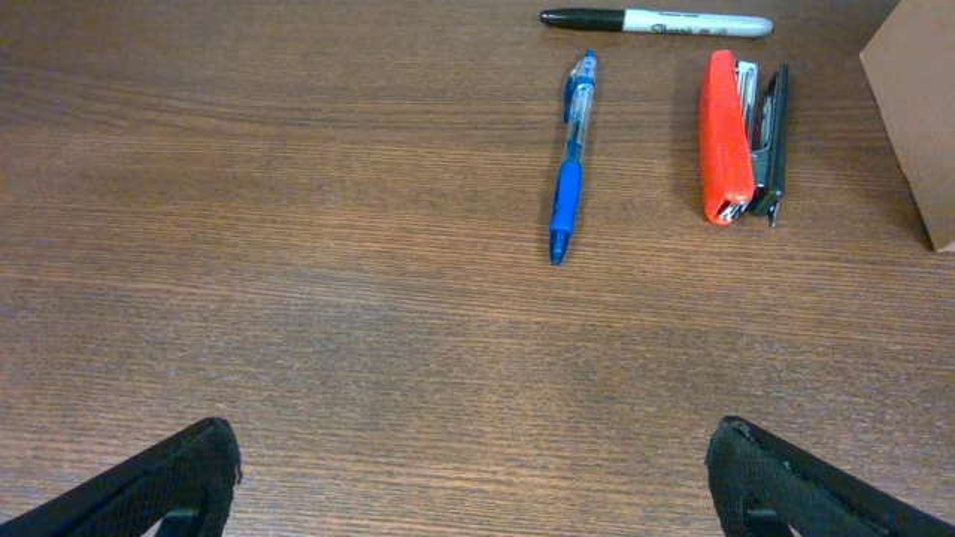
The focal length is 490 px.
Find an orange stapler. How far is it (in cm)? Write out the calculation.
Pixel: (740, 151)
Opposite edges: (700, 137), (785, 139)
Size in pixels = √((785 − 700)² + (139 − 137)²) = 85 px
Real size ≈ 4.0 cm
Depth = focal length × real size / size in pixels = 490 × 4.0 / 85 = 23.1 cm
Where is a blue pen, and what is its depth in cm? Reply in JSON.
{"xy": [578, 90], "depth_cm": 26.8}
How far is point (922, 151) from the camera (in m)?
0.231
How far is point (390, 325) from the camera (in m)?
0.219
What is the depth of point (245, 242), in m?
0.244
